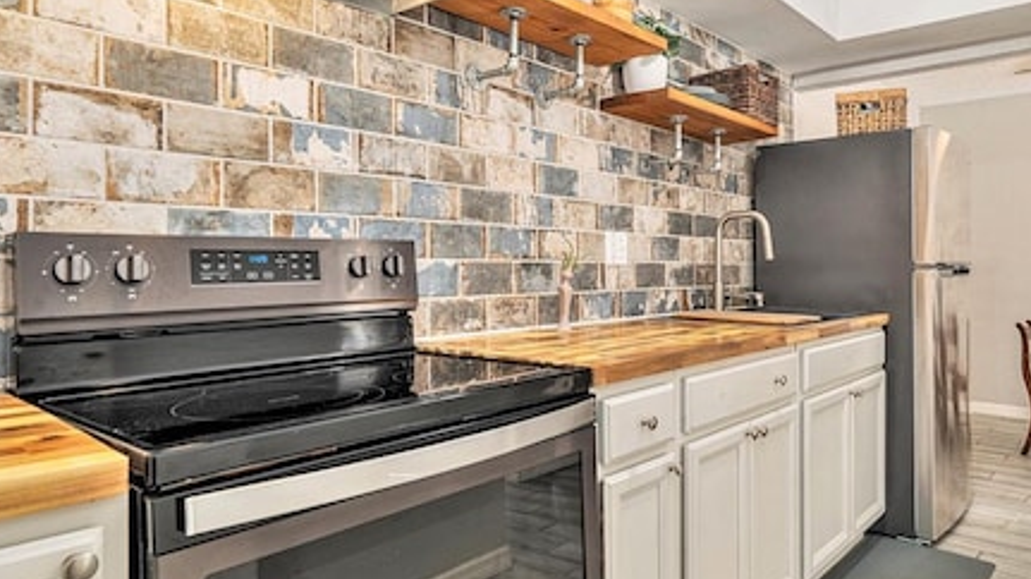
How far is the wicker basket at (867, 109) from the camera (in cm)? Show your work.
Edge pixels: (835, 115), (908, 108)
Physical size ≈ 33.5 cm
Apparent size = √((908 - 835)² + (115 - 108)²) = 73 px
Focal length ≈ 720 px
Depth = focal length · physical size / apparent size = 720 · 33.5 / 73 = 330.4 cm
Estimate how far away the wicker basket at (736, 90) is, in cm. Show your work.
Edge pixels: (689, 79), (779, 116)
Physical size ≈ 38.8 cm
Apparent size = √((779 - 689)² + (116 - 79)²) = 97 px
Depth = focal length · physical size / apparent size = 720 · 38.8 / 97 = 288.0 cm
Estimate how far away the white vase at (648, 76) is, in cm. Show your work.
Edge pixels: (620, 73), (669, 73)
Physical size ≈ 16.0 cm
Apparent size = 669 - 620 = 49 px
Depth = focal length · physical size / apparent size = 720 · 16.0 / 49 = 235.1 cm
